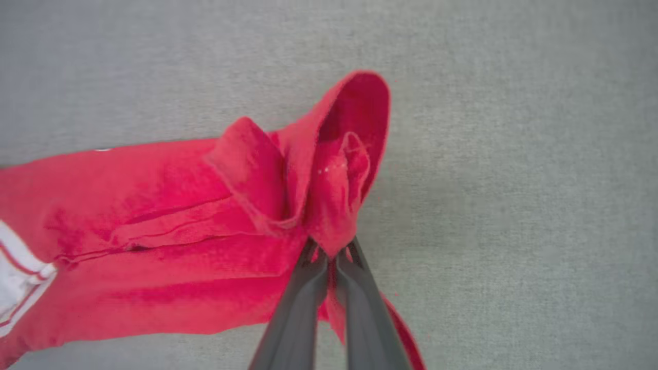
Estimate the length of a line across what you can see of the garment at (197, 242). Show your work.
Physical size ≈ 14.0 cm
Edges: (170, 142), (222, 330)
Size in the image = √((222 - 170)² + (330 - 142)²) = 195 px
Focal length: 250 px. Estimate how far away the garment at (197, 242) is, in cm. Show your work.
Distance from the camera = focal length × physical size / size in the image = 250 × 14.0 / 195 = 17.9 cm
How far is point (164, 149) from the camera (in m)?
0.177
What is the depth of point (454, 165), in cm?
16.0
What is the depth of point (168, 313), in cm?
18.1
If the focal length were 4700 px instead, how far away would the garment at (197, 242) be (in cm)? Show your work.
Distance from the camera = focal length × physical size / size in the image = 4700 × 14.0 / 195 = 337.4 cm
